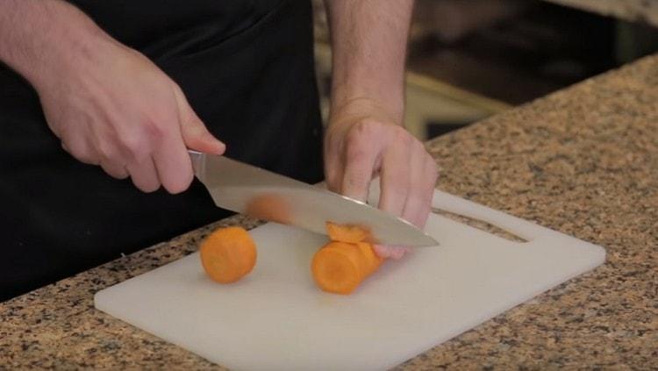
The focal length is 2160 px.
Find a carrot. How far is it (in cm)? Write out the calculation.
Pixel: (344, 260)
Edge pixels: (325, 290), (363, 231)
Span in the image = √((363 - 325)² + (290 - 231)²) = 70 px
Real span ≈ 5.5 cm
Depth = focal length · real span / span in the image = 2160 · 5.5 / 70 = 169.7 cm
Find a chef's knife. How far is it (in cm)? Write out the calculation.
Pixel: (297, 202)
Edge pixels: (194, 170), (438, 244)
Span in the image = √((438 - 194)² + (244 - 170)²) = 255 px
Real span ≈ 20.3 cm
Depth = focal length · real span / span in the image = 2160 · 20.3 / 255 = 172.0 cm
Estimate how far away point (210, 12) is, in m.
1.896
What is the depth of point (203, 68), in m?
1.908
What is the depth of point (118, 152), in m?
1.711
